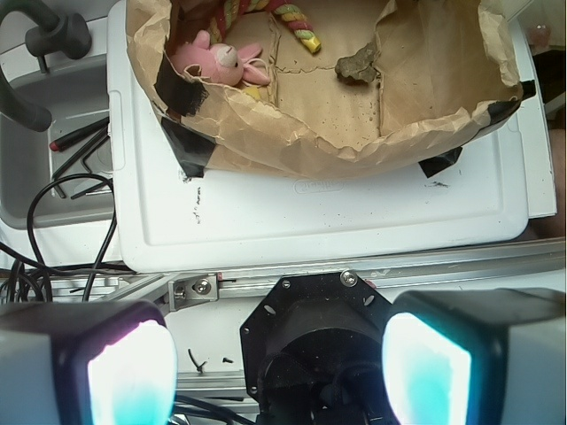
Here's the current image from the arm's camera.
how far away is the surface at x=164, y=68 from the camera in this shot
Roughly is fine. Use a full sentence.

The range from the camera to the surface at x=164, y=68 is 16 centimeters.

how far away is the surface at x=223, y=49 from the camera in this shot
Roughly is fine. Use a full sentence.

The range from the camera to the surface at x=223, y=49 is 25 centimeters.

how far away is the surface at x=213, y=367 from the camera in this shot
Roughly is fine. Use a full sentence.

The range from the camera to the surface at x=213, y=367 is 31 centimeters.

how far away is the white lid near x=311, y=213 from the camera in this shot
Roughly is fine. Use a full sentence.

The range from the camera to the white lid near x=311, y=213 is 29 centimeters.

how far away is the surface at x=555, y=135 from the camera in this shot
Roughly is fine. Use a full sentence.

The range from the camera to the surface at x=555, y=135 is 30 centimeters.

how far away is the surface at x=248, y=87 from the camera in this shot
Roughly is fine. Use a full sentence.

The range from the camera to the surface at x=248, y=87 is 29 centimeters.

